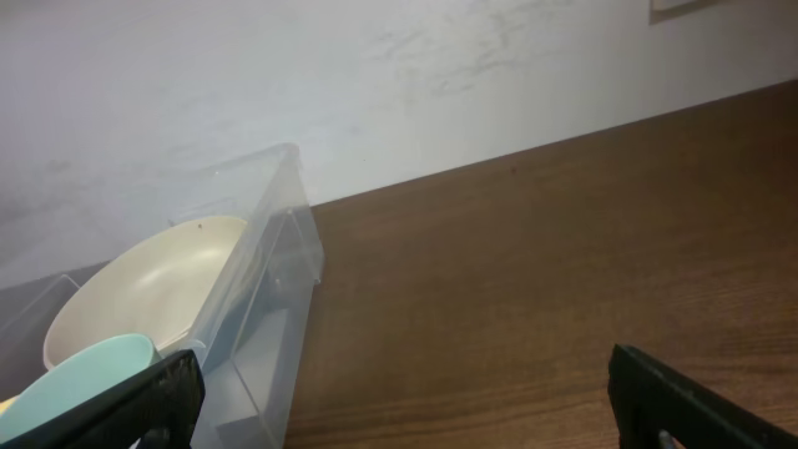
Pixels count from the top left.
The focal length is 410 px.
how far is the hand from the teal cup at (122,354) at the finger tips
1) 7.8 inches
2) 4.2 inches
1) 7.8 inches
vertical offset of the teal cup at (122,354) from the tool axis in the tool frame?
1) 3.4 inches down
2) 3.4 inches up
1) 3.4 inches down
